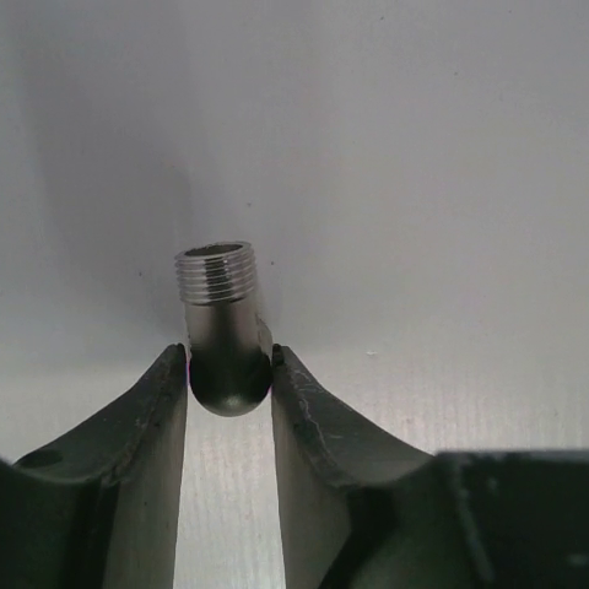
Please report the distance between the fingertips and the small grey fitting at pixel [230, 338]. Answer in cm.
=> 2 cm
